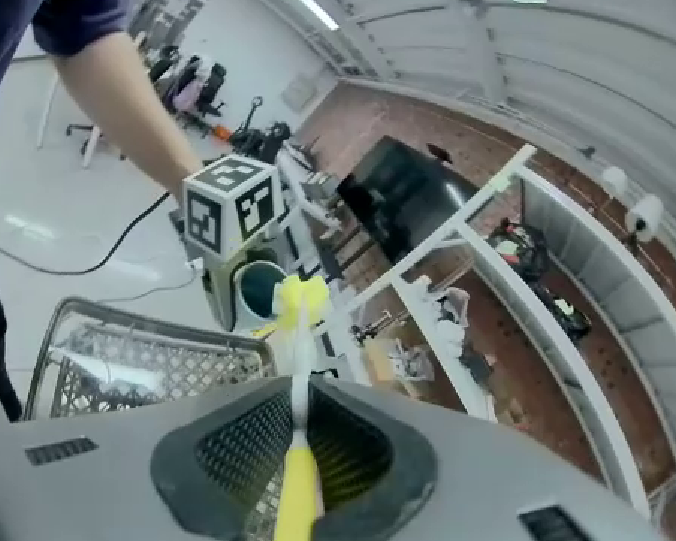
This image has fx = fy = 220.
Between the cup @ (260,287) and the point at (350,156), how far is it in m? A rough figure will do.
3.0 m
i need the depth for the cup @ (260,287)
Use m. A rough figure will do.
0.3 m
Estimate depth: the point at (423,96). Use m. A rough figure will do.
2.2 m
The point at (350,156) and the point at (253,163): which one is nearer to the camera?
the point at (253,163)
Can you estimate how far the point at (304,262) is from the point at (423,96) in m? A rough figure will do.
2.4 m
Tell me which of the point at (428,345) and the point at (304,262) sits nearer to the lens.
the point at (428,345)
